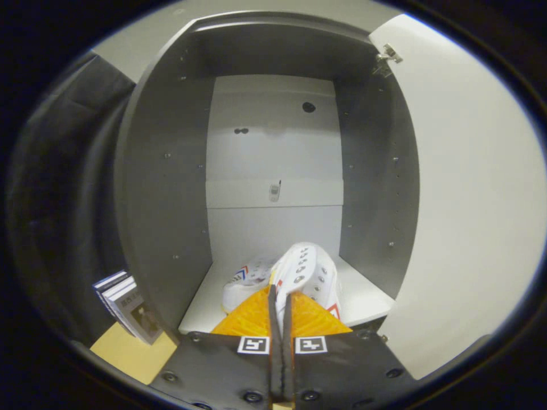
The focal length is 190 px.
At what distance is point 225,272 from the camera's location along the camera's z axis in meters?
0.38

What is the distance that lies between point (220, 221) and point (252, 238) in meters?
0.09

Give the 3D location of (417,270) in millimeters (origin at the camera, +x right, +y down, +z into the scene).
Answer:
(198, 101, 185)

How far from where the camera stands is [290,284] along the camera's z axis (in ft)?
0.44

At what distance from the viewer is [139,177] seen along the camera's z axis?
0.549ft

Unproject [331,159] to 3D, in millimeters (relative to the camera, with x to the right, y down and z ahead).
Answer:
(149, -138, 457)

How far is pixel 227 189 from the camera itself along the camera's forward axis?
1.427ft

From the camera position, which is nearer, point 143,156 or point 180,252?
point 143,156

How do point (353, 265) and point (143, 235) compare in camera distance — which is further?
point (353, 265)

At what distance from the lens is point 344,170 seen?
17.71 inches

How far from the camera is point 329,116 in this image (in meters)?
0.45

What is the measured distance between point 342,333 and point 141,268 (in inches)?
7.86

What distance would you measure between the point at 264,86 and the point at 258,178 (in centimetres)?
31.4

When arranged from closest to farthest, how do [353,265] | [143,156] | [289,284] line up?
[289,284] → [143,156] → [353,265]

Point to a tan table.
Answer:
(129, 353)

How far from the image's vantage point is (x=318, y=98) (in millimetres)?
447

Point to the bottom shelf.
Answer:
(363, 296)

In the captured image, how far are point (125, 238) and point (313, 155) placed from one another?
0.44 m

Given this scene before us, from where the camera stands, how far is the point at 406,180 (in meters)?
0.22
